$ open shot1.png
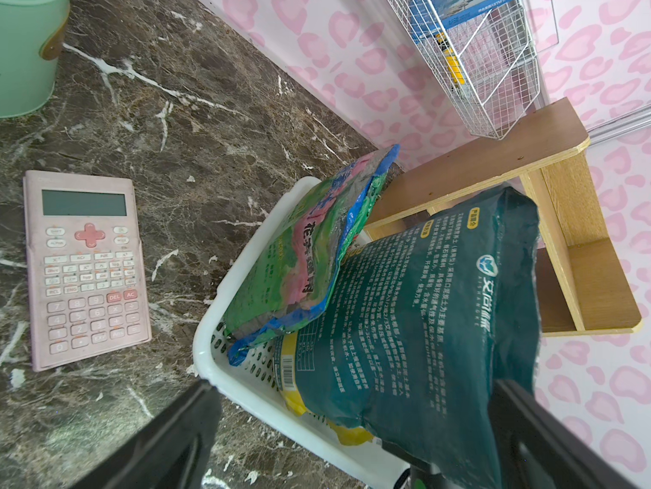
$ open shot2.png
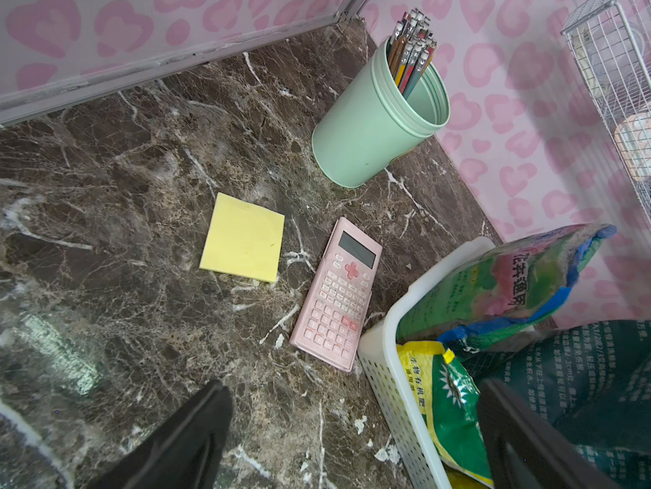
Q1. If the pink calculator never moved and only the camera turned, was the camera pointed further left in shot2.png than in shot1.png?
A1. yes

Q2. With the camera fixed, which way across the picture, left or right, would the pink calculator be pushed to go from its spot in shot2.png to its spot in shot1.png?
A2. left

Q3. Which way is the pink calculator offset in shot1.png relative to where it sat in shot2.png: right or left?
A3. left

